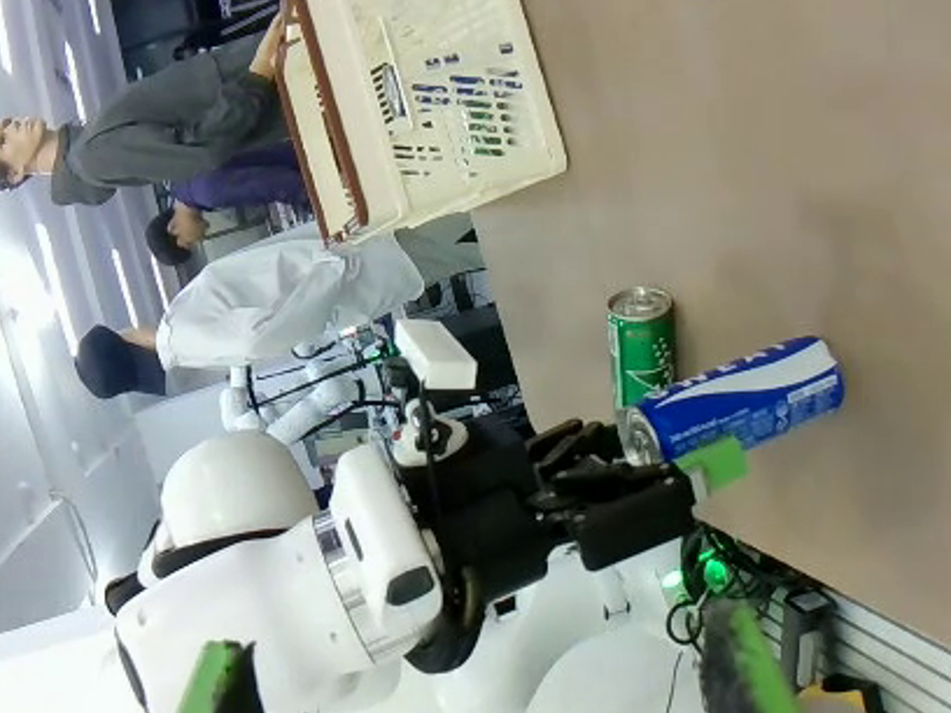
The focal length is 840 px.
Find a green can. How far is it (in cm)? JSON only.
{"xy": [639, 313], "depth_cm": 66.2}
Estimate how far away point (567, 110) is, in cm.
73.1
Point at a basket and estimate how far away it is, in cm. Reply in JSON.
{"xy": [406, 68], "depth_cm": 70.7}
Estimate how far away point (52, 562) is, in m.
3.484
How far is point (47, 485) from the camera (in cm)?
370.1
